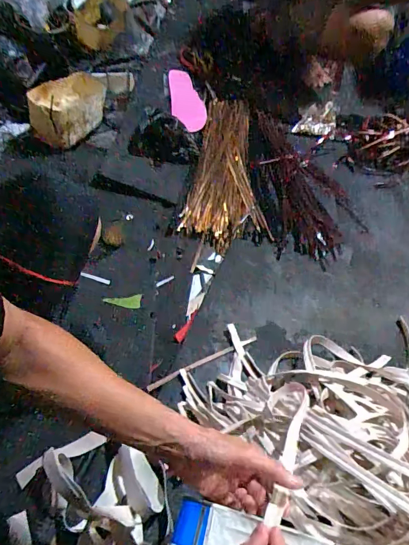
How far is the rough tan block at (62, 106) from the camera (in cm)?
100.6
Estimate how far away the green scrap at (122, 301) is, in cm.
79.3
